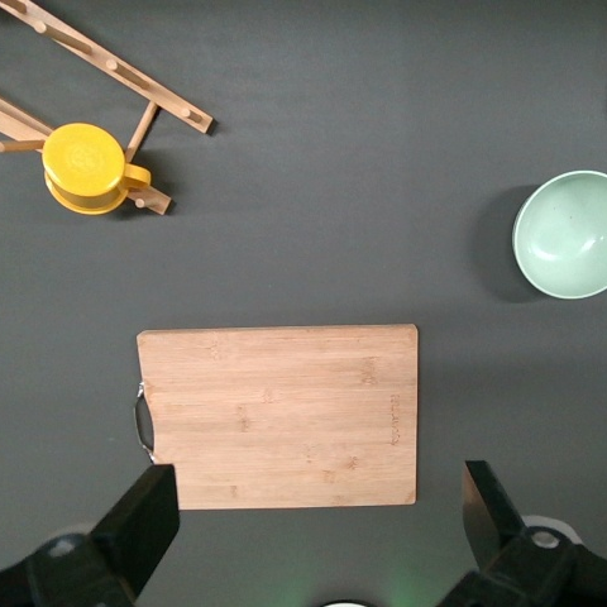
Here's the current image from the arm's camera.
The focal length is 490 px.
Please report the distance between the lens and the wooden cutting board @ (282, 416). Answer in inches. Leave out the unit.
23.6

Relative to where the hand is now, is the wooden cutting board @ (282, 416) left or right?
left

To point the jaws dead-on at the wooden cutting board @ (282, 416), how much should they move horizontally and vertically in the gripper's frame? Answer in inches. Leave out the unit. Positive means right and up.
[-3.0, -4.2]

